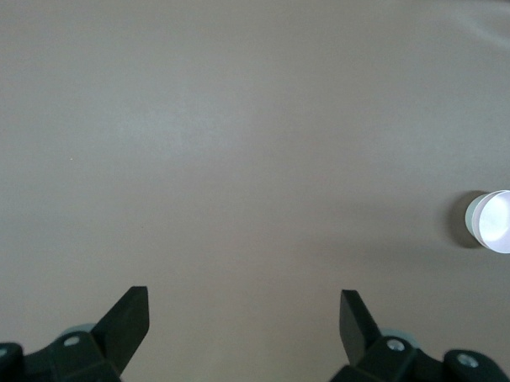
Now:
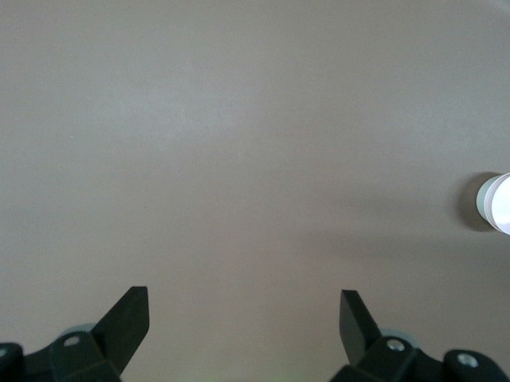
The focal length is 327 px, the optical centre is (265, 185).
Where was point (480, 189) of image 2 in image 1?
[468, 207]
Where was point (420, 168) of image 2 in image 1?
[409, 187]
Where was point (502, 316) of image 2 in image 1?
[493, 332]
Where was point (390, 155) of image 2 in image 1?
[380, 174]
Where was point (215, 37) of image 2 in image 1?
[210, 63]
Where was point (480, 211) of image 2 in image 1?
[468, 228]
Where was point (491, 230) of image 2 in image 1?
[479, 247]
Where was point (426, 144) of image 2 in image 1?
[414, 163]
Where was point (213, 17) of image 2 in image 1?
[208, 44]
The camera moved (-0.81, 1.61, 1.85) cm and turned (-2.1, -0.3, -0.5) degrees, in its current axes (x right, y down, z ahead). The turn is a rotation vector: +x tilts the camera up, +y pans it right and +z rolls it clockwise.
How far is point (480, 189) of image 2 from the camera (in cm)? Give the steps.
Same point in image 1: (468, 207)
Lens distortion: small
Corrected for the turn = (468, 207) rotated by (2.1, 0.3, 0.5) degrees = (470, 197)
Parallax in x = 470 - 480 = -10 px
Pixels from centre = 470 - 265 = 205 px
Depth = (focal length · move right - pixels from centre · move ahead) / parallax = (327 · (-0.81) - 205 · 1.85) / (-10) = (-264.87 - 379.25) / (-10) = -644.12 / (-10) = 64.4 cm
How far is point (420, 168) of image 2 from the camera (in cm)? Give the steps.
Same point in image 1: (409, 187)
Lens distortion: small
Corrected for the turn = (409, 187) rotated by (2.1, 0.3, 0.5) degrees = (411, 176)
Parallax in x = 411 - 420 = -9 px, too small to triangulate
Estimated depth ≈ 64.7 cm
